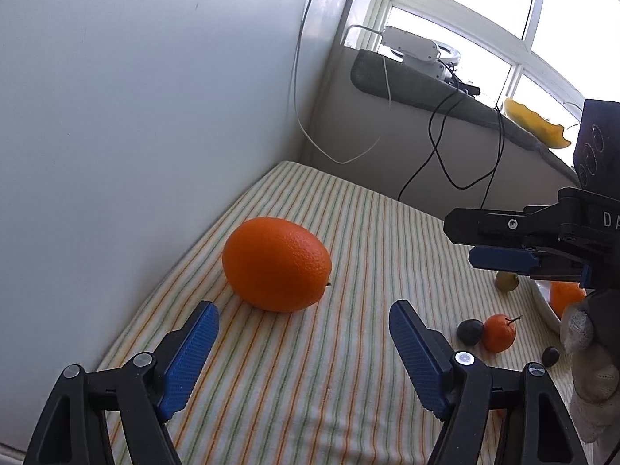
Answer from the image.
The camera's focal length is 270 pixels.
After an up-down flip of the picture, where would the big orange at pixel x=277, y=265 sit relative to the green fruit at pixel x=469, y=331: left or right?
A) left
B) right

A)

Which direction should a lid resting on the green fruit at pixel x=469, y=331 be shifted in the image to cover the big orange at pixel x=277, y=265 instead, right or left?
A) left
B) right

A)

